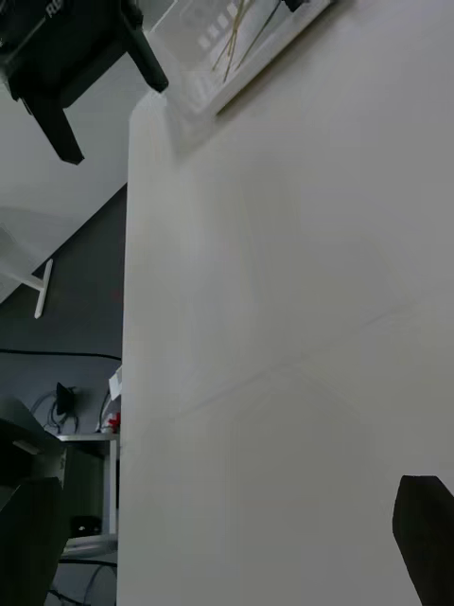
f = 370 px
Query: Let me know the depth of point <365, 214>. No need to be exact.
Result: Roughly 35 cm.
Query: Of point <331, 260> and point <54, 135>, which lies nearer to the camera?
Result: Point <54, 135> is nearer the lens.
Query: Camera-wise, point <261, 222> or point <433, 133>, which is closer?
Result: Looks like point <433, 133>.
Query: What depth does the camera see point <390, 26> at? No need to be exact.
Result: About 44 cm.
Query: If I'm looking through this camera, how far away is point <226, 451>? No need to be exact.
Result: Roughly 34 cm.
